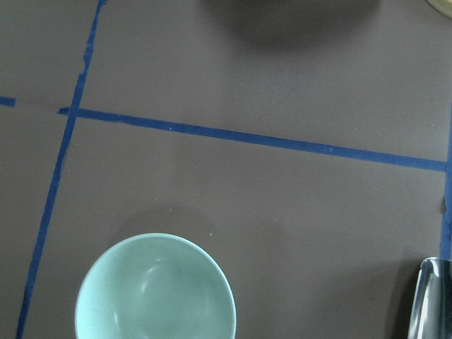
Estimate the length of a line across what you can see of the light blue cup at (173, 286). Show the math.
True size ~ 12.6 cm
Edge pixels: (81, 286), (229, 286)
Size in pixels = 229 - 81 = 148 px
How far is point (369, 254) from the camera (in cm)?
31.6
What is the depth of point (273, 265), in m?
0.321
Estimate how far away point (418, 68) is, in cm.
34.1
